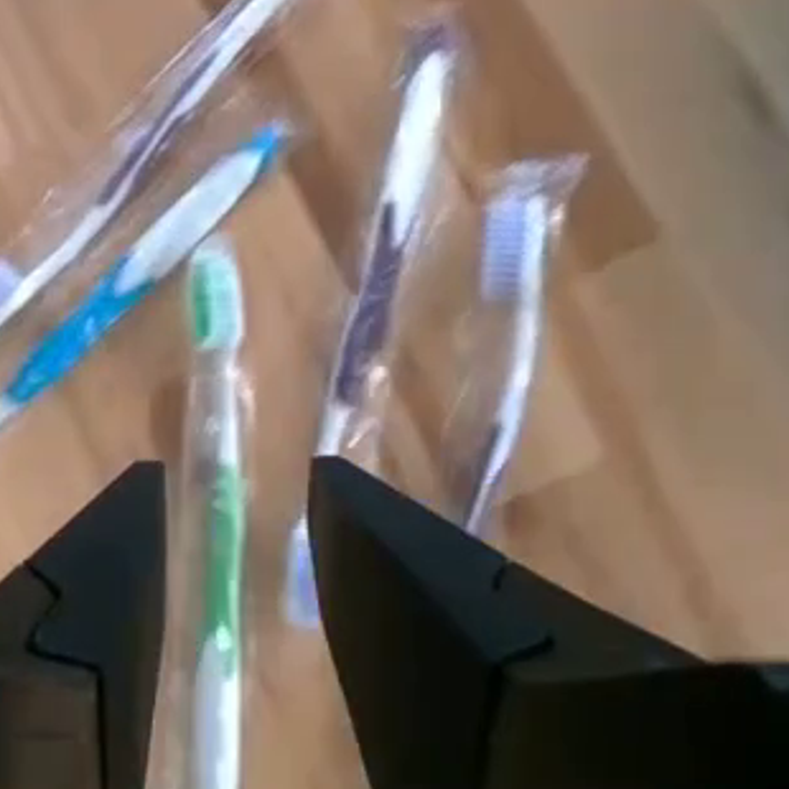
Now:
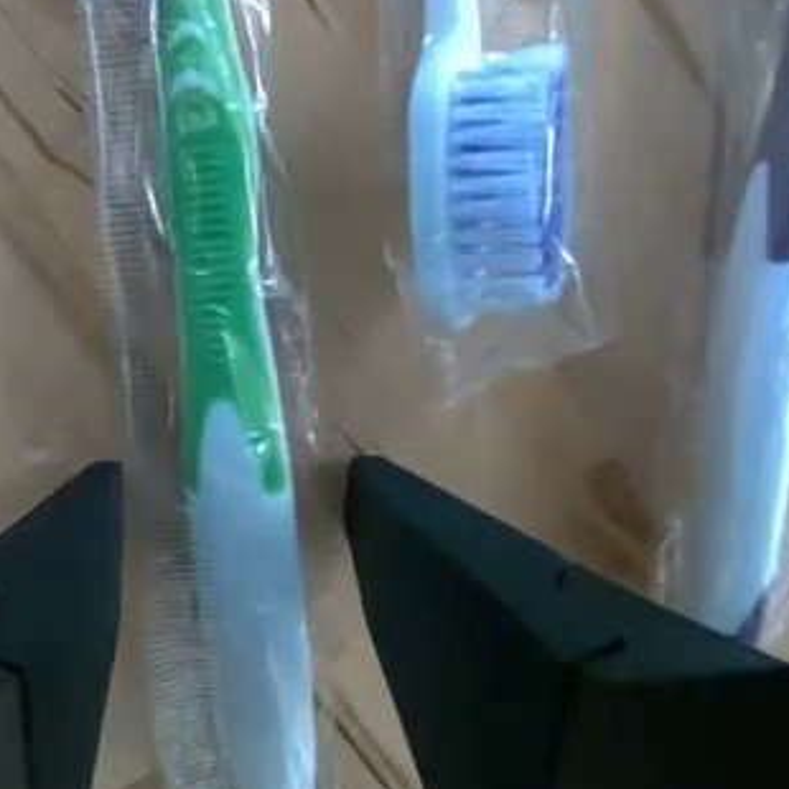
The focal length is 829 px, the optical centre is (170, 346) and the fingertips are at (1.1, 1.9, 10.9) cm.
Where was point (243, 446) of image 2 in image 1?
[216, 656]
